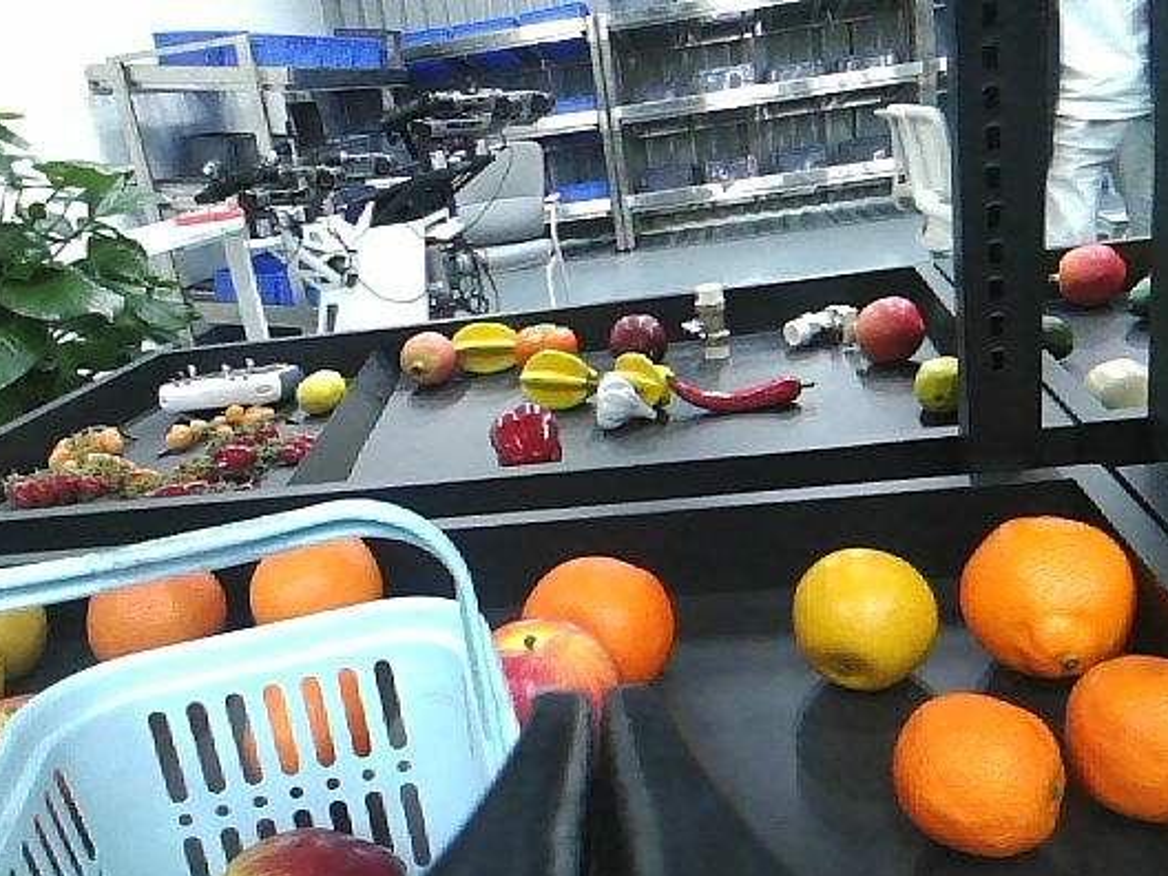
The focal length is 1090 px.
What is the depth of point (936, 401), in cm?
111.2
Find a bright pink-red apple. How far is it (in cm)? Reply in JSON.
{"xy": [545, 653], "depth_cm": 59.1}
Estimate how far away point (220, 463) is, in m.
1.24
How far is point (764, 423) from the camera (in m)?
1.17
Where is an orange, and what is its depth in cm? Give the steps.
Pixel: (1151, 724)
Opposite edges: (1139, 817), (1162, 657)
Size in the image = √((1162 - 1139)² + (817 - 657)²) = 162 px
Actual size ≈ 7.5 cm
Distance from the camera = focal length · actual size / size in the image = 1090 · 7.5 / 162 = 50.5 cm
